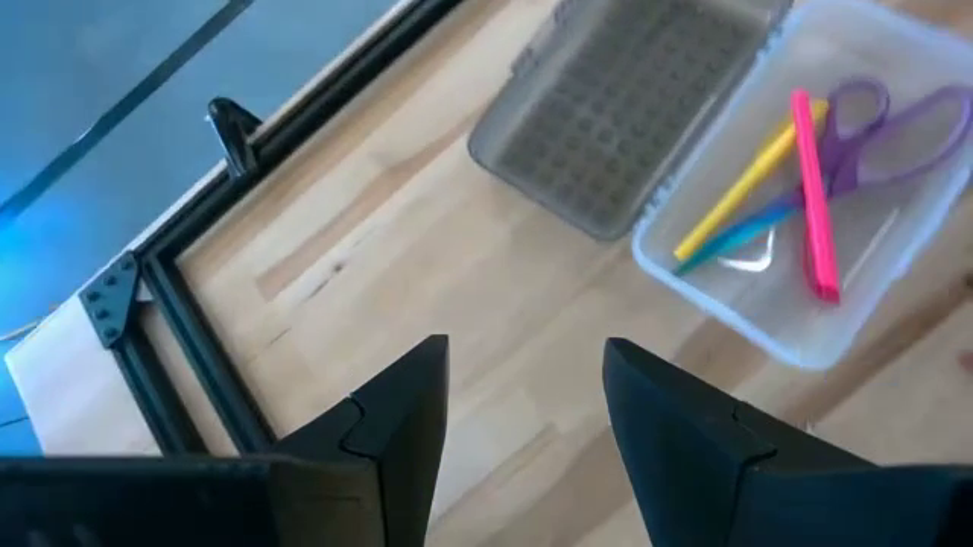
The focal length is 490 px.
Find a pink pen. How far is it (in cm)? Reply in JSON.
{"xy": [818, 256], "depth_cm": 30.0}
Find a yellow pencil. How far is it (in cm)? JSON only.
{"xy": [779, 146], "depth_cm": 31.9}
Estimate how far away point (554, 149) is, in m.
0.367
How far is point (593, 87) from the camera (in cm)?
36.9
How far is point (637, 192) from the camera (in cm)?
34.8
